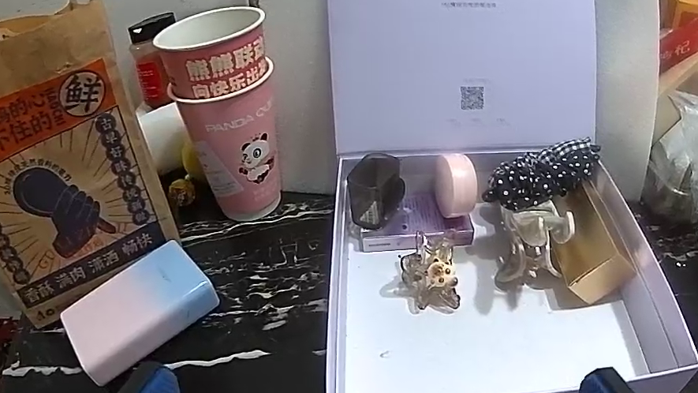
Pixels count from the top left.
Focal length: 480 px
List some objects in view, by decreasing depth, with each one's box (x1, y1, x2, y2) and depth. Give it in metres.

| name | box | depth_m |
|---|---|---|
| pink paper cup | [170, 61, 282, 221] | 0.364 |
| pink round case | [435, 153, 478, 218] | 0.362 |
| gold hair claw clip | [399, 233, 461, 312] | 0.339 |
| black polka dot scrunchie | [483, 139, 600, 212] | 0.330 |
| small brown cardboard box | [553, 183, 634, 304] | 0.315 |
| pink paper cup | [153, 6, 270, 100] | 0.314 |
| pink blue power bank | [61, 242, 218, 385] | 0.311 |

